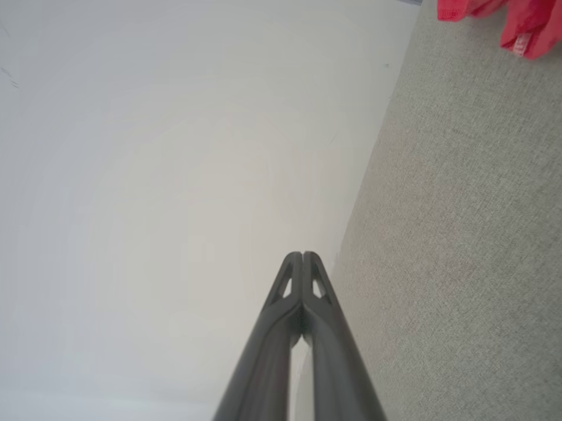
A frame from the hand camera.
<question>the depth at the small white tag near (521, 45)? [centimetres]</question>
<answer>15 cm</answer>
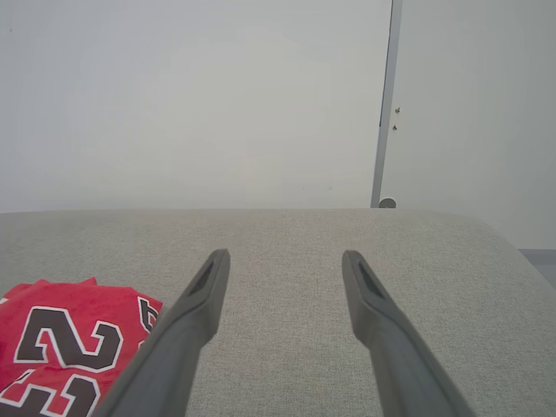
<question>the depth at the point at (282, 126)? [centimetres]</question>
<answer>65 cm</answer>
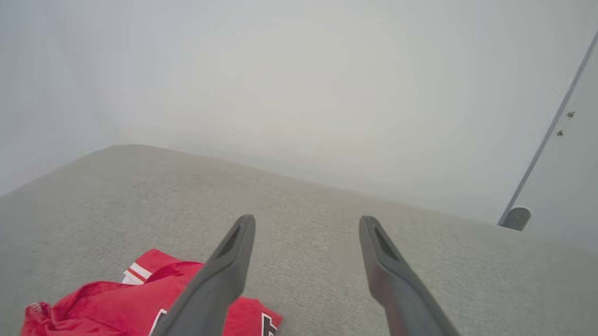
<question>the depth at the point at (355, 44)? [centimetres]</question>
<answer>52 cm</answer>
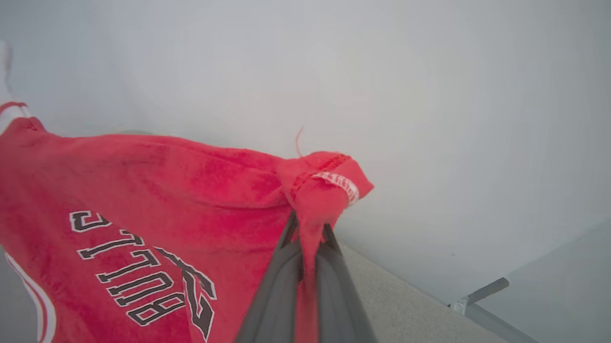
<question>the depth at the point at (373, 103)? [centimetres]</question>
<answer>39 cm</answer>
